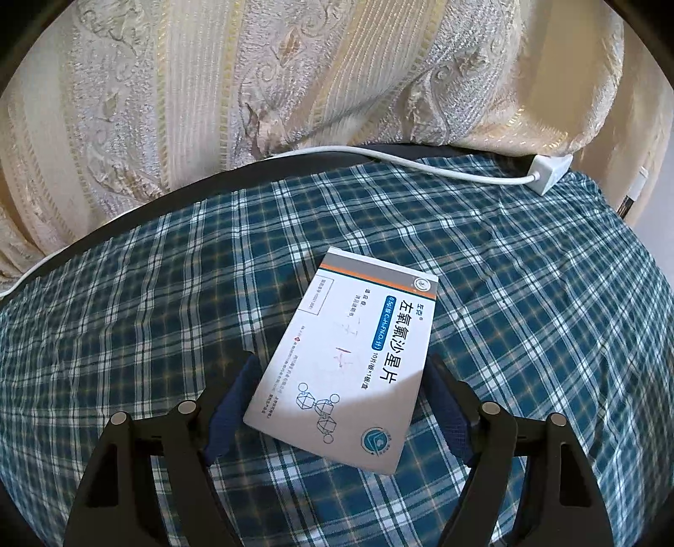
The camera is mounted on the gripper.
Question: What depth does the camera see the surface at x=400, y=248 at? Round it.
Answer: Approximately 17 centimeters.

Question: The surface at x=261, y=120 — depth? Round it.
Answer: Approximately 20 centimeters.

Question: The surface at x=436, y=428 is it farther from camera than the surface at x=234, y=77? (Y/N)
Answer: N.

